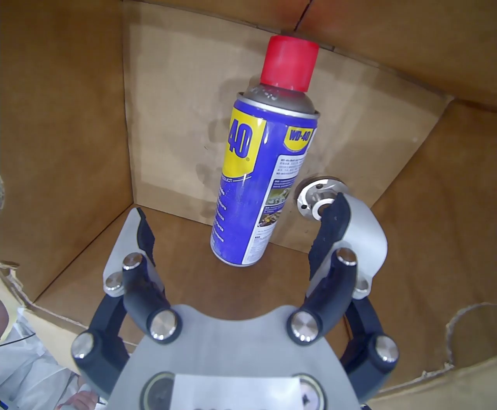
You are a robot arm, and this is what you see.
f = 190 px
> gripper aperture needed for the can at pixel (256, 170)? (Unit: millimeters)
58
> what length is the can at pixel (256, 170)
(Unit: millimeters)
190
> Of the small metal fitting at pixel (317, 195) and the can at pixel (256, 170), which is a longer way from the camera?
small metal fitting
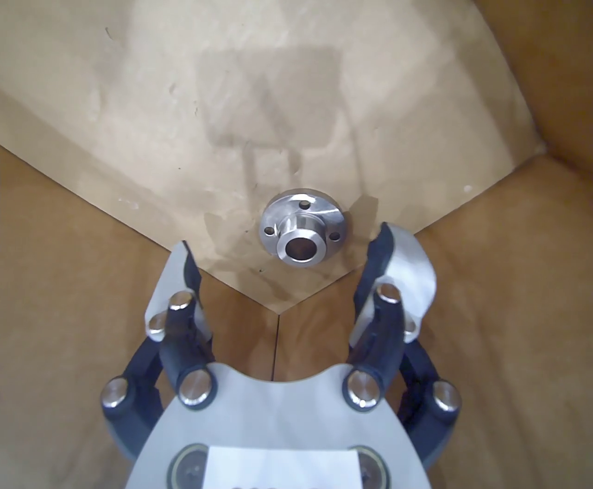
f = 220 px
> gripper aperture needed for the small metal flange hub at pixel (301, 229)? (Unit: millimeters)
56
